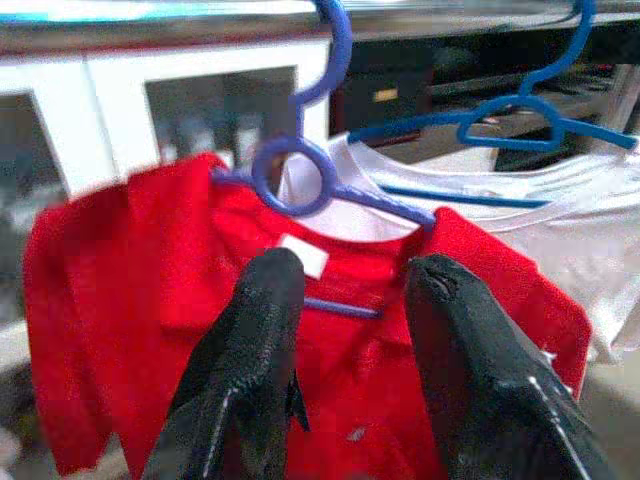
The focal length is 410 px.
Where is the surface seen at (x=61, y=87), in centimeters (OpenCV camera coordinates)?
(-33.2, -19.2, 51.4)

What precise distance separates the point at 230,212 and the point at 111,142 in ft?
1.459

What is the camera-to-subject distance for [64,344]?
26.2 cm

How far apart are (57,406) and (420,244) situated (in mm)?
260

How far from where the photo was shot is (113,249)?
0.777 feet

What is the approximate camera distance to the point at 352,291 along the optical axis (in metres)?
0.238

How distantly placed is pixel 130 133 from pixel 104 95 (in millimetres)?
59

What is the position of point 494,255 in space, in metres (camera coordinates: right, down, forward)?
(0.086, 0.008, 0.204)

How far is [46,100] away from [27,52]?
48.1cm

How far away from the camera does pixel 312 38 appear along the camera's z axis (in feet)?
0.561

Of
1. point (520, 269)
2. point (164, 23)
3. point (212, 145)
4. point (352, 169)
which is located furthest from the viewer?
point (212, 145)

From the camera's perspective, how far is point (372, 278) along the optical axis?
0.770ft

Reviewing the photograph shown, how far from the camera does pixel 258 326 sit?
0.229 feet

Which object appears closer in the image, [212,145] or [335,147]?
[335,147]

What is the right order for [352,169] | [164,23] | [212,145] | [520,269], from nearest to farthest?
[164,23] < [520,269] < [352,169] < [212,145]

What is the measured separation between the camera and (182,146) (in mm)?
760

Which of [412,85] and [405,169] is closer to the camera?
[405,169]

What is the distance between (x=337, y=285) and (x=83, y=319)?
0.156 meters

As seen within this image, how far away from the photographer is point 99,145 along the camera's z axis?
1.864ft

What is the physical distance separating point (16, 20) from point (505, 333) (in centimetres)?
14.9

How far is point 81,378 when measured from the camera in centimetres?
26.9

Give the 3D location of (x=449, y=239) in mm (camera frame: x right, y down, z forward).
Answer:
(63, 0, 204)

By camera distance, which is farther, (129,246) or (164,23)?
(129,246)
